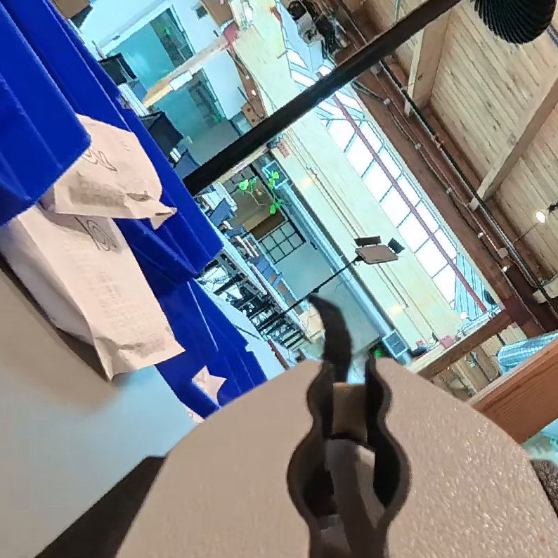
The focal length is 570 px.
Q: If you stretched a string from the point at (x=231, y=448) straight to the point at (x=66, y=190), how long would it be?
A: 40.5 cm
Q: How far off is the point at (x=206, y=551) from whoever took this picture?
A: 7.2 cm
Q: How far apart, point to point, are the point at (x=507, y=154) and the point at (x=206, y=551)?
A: 542.6 cm
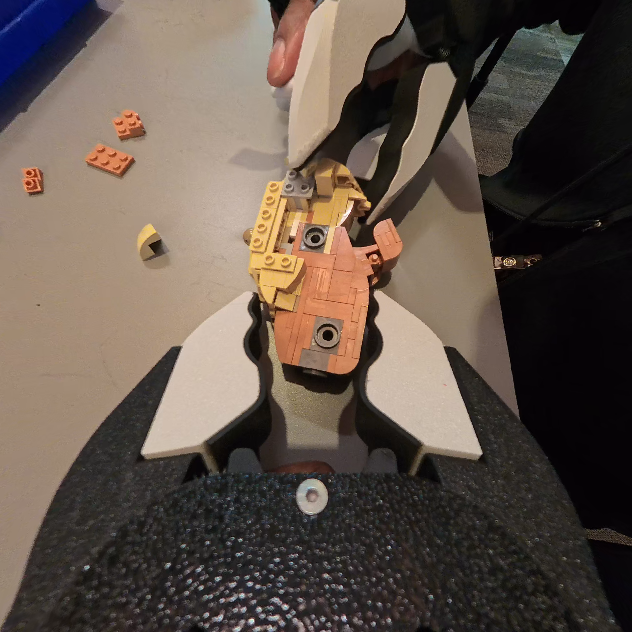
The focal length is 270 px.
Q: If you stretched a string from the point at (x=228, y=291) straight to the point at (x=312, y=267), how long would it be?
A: 5.9 cm
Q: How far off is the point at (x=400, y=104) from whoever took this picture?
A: 14.7 cm
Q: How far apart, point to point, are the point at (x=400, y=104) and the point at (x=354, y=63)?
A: 4.9 cm
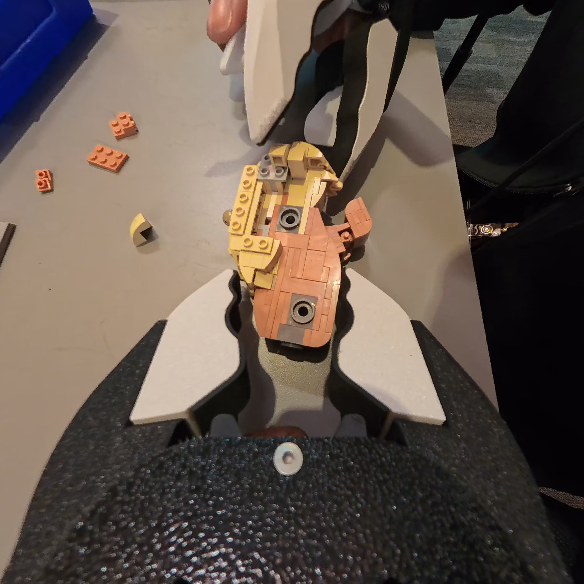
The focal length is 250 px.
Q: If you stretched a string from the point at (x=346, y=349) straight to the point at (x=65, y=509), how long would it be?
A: 7.2 cm
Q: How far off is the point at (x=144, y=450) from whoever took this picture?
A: 5.4 cm
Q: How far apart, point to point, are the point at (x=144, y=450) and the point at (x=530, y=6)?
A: 46.3 cm
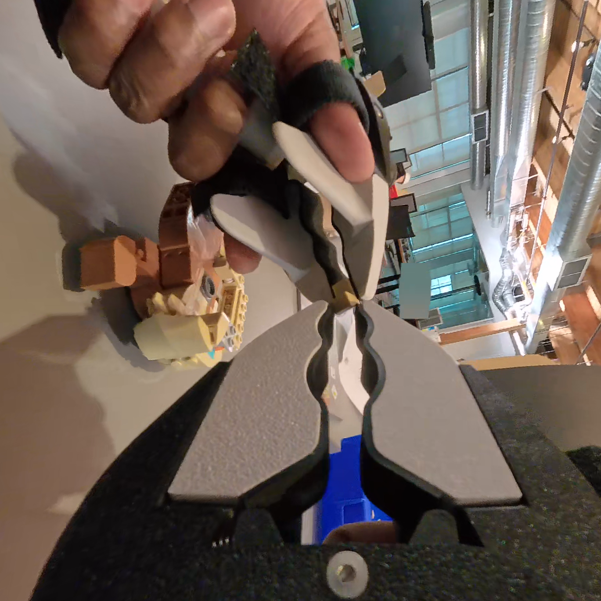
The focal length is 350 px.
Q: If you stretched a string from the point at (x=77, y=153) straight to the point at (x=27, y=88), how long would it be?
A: 2.9 cm
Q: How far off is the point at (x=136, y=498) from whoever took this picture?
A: 6.4 cm
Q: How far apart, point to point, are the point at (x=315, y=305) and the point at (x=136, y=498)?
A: 7.5 cm
